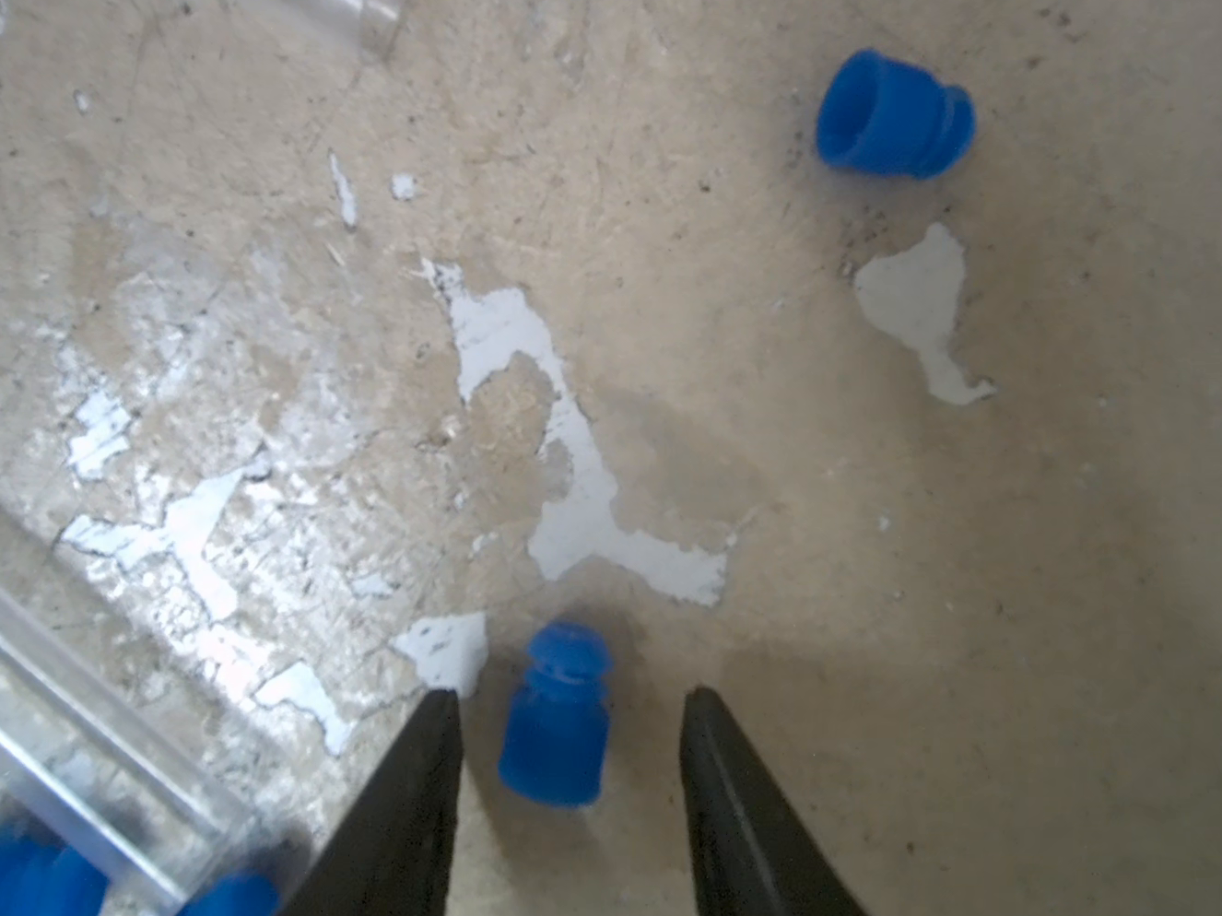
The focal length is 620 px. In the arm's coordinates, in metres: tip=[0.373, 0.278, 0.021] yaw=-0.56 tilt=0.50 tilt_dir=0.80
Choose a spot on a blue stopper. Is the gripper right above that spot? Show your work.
Blue stopper: at (894, 121)
Going straight down, the gripper lands at: (571, 728)
Error right in the picture: about 0.047 m
Error up in the picture: about 0.087 m
Picture right, in the arm's axes = (cos(yaw), sin(yaw)) = (cos(-0.56), sin(-0.56)) = (0.847, -0.531)
Picture up, in the arm's axes = (-sin(yaw), cos(yaw)) = (0.531, 0.847)
Move = error right * picture right + error up * picture up = 0.047 * (0.847, -0.531) + 0.087 * (0.531, 0.847) = (0.086, 0.049) m
Target = tip + move = (0.373, 0.278) + (0.086, 0.049) = (0.459, 0.327) m
Distance to move = sqrt(0.086^2 + 0.049^2) = 0.099 m
Lined up (within 0.02 m)? 0.099 >= 0.02, so no
